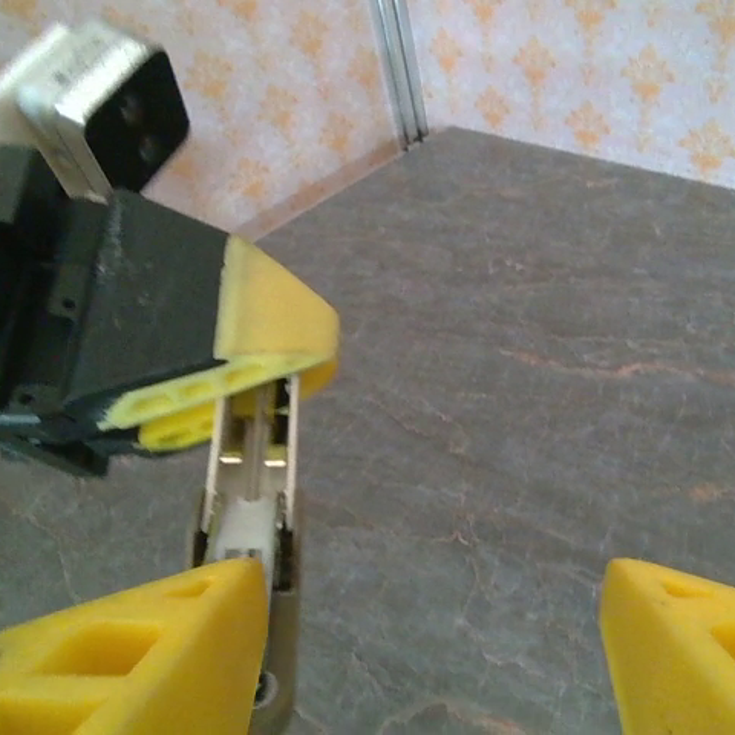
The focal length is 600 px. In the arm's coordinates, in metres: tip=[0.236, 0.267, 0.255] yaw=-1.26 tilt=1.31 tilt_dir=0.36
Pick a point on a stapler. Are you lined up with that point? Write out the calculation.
Stapler: pixel (248, 490)
Spot straight below the gripper: below the image
Gap right in the image ≈ -0.055 m
Gap up in the image ≈ 0.048 m
Image right, in the arm's axes = (cos(yaw), sin(yaw)) = (cos(-1.26), sin(-1.26)) = (0.306, -0.952)
Image up, in the arm's axes = (-sin(yaw), cos(yaw)) = (0.952, 0.306)
Move = gap right × image right + gap up × image up = -0.055 × (0.306, -0.952) + 0.048 × (0.952, 0.306) = (0.029, 0.067) m
Goal = tip + move = (0.236, 0.267) + (0.029, 0.067) = (0.265, 0.334) m
Distance to move = √(0.029² + 0.067²) = 0.073 m
Lined up (within 0.02 m)? 0.073 ≥ 0.02, so no
